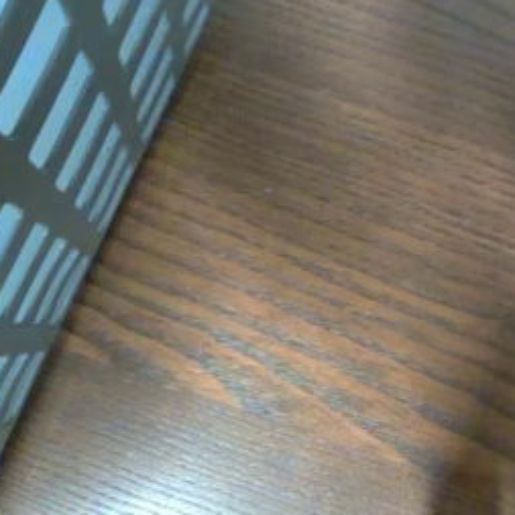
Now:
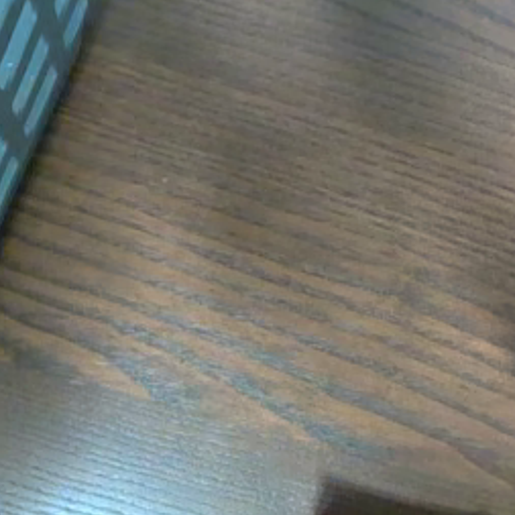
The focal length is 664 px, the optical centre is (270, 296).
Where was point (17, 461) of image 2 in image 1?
[108, 461]
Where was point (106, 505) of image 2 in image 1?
[194, 513]
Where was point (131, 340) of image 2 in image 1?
[226, 349]
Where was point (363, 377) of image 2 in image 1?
[459, 401]
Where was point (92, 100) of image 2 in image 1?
[200, 107]
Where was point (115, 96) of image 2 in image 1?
[222, 103]
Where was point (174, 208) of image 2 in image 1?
[275, 218]
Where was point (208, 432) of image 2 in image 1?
[299, 446]
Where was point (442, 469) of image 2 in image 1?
out of view
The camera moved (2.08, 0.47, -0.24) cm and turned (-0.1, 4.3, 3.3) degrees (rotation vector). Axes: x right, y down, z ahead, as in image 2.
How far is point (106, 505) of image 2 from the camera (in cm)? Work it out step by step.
In image 1: (194, 513)
Lens distortion: small
Without the rotation = (194, 513) rotated by (0.1, -4.3, -3.3) degrees = (156, 520)
Disparity in x = 156 − 106 = 50 px
Pixels from centre = 156 − 270 = -114 px
Depth = (focal length × move right − pixels from centre × move ahead) ÷ disparity = (664 × 2.08 − (-114) × (-0.24)) ÷ 50 = (1381.12 − 27.36) ÷ 50 = 1353.76 ÷ 50 = 27.1 cm
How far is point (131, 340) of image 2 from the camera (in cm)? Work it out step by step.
In image 1: (226, 349)
Lens distortion: small
Without the rotation = (226, 349) rotated by (0.1, -4.3, -3.3) degrees = (179, 352)
Disparity in x = 179 − 131 = 48 px
Pixels from centre = 179 − 270 = -91 px
Depth = (focal length × move right − pixels from centre × move ahead) ÷ disparity = (664 × 2.08 − (-91) × (-0.24)) ÷ 48 = (1381.12 − 21.84) ÷ 48 = 1359.28 ÷ 48 = 28.3 cm
